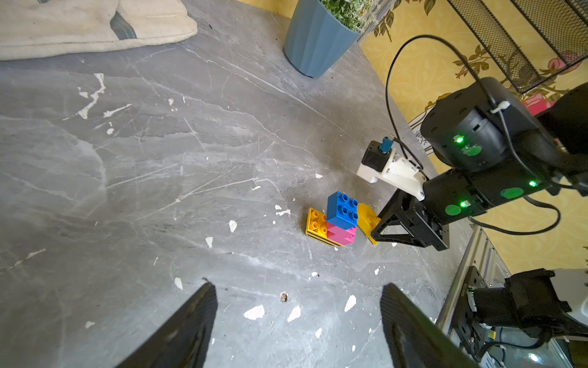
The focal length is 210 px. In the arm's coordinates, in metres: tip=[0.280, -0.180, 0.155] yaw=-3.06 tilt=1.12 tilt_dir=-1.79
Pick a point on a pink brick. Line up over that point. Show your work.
Pink brick: pixel (340, 235)
Spot straight below the gripper: (218, 307)
Offset right in the image ≈ 0.132 m
Offset up in the image ≈ 0.077 m
Image right, in the arm's axes = (cos(yaw), sin(yaw)) = (cos(-3.06), sin(-3.06)) = (-0.997, -0.082)
Image up, in the arm's axes = (-sin(yaw), cos(yaw)) = (0.082, -0.997)
Move = offset right · image right + offset up · image up = 0.132 · (-0.997, -0.082) + 0.077 · (0.082, -0.997) = (-0.125, -0.088) m
Target = tip + move = (0.280, -0.180) + (-0.125, -0.088) = (0.155, -0.268) m
Distance to move = √((-0.125)² + (-0.088)²) = 0.153 m
Lined up to begin with (within 0.02 m)? 0.153 ≥ 0.02, so no
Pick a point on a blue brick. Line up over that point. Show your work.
Blue brick: pixel (341, 206)
Spot straight below the gripper: (218, 307)
Offset right in the image ≈ 0.102 m
Offset up in the image ≈ 0.093 m
Image right, in the arm's axes = (cos(yaw), sin(yaw)) = (cos(-3.06), sin(-3.06)) = (-0.997, -0.082)
Image up, in the arm's axes = (-sin(yaw), cos(yaw)) = (0.082, -0.997)
Move = offset right · image right + offset up · image up = 0.102 · (-0.997, -0.082) + 0.093 · (0.082, -0.997) = (-0.094, -0.101) m
Target = tip + move = (0.280, -0.180) + (-0.094, -0.101) = (0.186, -0.281) m
Distance to move = √((-0.094)² + (-0.101)²) = 0.138 m
Lined up to begin with (within 0.02 m)? 0.138 ≥ 0.02, so no
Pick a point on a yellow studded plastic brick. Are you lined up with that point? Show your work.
Yellow studded plastic brick: pixel (317, 217)
Spot straight below the gripper: (218, 307)
Offset right in the image ≈ 0.110 m
Offset up in the image ≈ 0.101 m
Image right, in the arm's axes = (cos(yaw), sin(yaw)) = (cos(-3.06), sin(-3.06)) = (-0.997, -0.082)
Image up, in the arm's axes = (-sin(yaw), cos(yaw)) = (0.082, -0.997)
Move = offset right · image right + offset up · image up = 0.110 · (-0.997, -0.082) + 0.101 · (0.082, -0.997) = (-0.101, -0.110) m
Target = tip + move = (0.280, -0.180) + (-0.101, -0.110) = (0.179, -0.290) m
Distance to move = √((-0.101)² + (-0.110)²) = 0.149 m
Lined up (within 0.02 m)? 0.149 ≥ 0.02, so no
